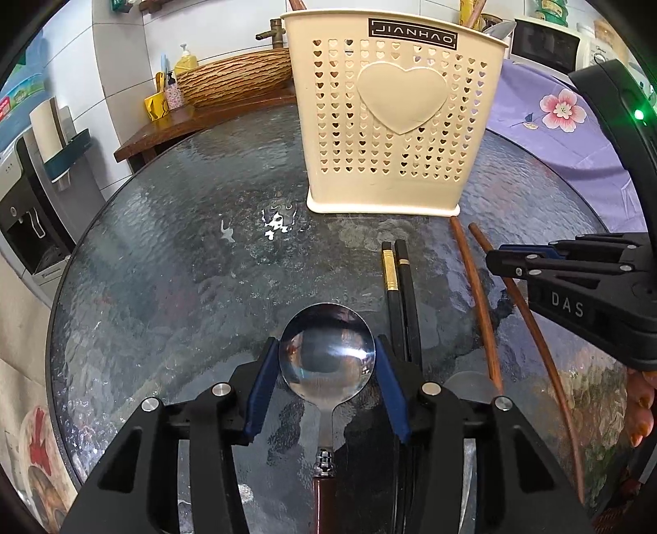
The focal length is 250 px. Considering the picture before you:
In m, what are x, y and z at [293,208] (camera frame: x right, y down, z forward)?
(-0.030, -0.059, 0.211)

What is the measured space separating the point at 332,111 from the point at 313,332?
13.1cm

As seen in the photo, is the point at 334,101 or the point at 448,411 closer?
the point at 448,411

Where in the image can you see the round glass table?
[185, 247]

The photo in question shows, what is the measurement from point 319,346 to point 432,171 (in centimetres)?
14.7

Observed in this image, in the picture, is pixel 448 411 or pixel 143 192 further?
pixel 143 192

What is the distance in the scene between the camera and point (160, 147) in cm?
55.7

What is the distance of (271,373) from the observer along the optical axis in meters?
0.10

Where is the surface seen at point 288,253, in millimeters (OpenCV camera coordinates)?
(-29, -17, 178)

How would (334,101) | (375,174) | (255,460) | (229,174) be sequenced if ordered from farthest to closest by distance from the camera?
(229,174)
(375,174)
(334,101)
(255,460)

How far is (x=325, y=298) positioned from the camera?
0.15 m

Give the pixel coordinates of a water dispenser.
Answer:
(25, 197)

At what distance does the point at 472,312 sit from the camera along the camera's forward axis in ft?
0.47

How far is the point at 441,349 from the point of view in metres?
0.13

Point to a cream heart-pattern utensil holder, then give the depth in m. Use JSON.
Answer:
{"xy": [384, 123], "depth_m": 0.138}

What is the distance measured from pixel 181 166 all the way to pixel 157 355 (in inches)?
11.53

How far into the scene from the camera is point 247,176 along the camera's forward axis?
255 millimetres

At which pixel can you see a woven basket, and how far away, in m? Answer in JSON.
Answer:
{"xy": [234, 78], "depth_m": 0.478}

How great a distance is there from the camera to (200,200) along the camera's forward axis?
23.3 cm

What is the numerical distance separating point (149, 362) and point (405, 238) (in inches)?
7.95

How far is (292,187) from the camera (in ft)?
0.77
